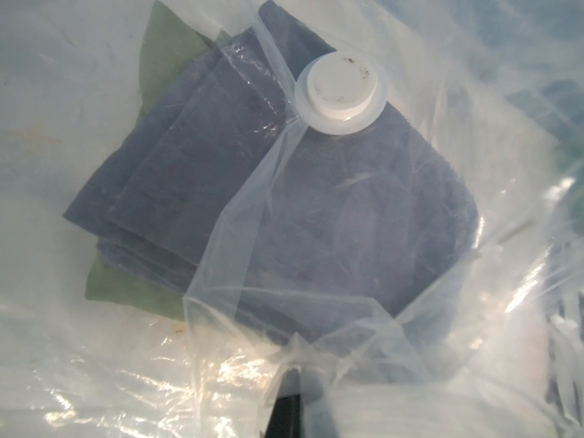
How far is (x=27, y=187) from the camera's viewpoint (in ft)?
0.459

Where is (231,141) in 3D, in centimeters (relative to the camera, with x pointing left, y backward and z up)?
(3.8, -15.9, 4.6)

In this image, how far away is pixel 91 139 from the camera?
0.151m

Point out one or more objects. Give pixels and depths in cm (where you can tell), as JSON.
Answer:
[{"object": "folded grey-blue garment", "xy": [169, 196], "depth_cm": 15.2}, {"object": "vacuum bag", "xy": [449, 265]}, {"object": "round white valve", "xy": [341, 92]}]

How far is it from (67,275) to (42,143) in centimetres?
7.1

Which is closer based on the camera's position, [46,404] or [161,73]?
[46,404]

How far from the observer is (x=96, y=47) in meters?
0.161

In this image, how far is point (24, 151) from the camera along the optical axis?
0.143 meters

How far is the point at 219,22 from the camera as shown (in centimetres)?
17.3

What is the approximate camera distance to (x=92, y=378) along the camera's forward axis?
0.135 m

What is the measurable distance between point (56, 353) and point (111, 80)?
0.149 meters

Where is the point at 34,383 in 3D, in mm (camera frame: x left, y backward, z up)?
(129, -129, -78)

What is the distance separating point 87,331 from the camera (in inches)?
5.40

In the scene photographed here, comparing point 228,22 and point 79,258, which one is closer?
point 79,258

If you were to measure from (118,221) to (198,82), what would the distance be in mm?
97

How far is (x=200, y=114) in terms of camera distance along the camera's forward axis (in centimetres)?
16.4

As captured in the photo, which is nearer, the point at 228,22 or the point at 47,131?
the point at 47,131

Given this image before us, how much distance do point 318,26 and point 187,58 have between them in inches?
4.11
